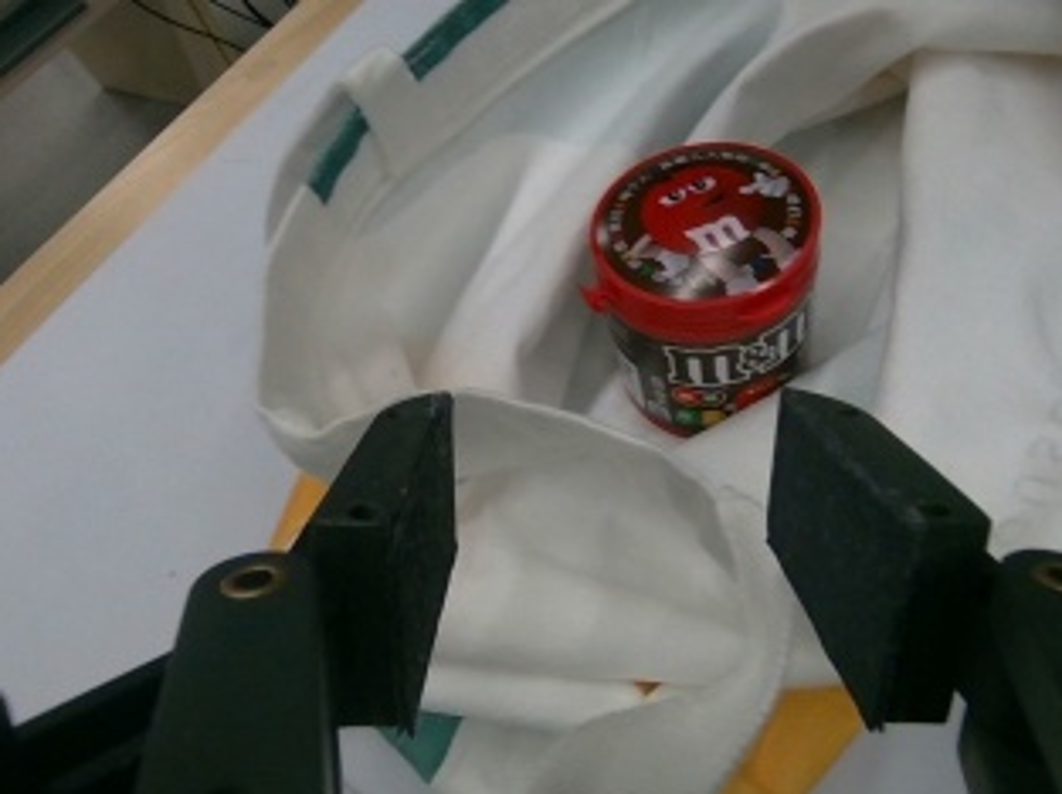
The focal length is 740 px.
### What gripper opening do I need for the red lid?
about 0.062 m

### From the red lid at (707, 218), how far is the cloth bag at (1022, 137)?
about 0.116 m

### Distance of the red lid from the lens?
about 0.202 m

